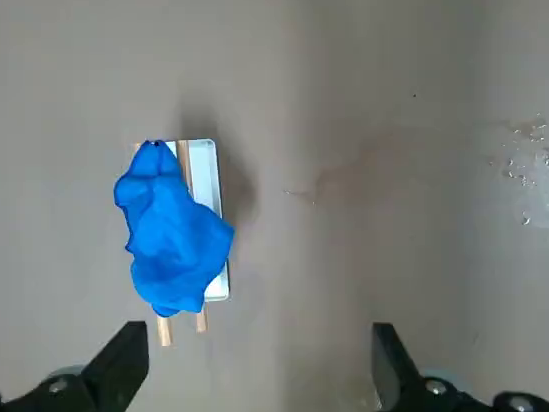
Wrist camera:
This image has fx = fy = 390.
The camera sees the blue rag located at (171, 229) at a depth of 414 mm.
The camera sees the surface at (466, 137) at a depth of 564 mm.
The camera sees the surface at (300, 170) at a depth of 567 mm.
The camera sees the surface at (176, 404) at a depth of 626 mm.
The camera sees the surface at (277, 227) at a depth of 581 mm.
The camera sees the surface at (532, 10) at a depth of 535 mm.
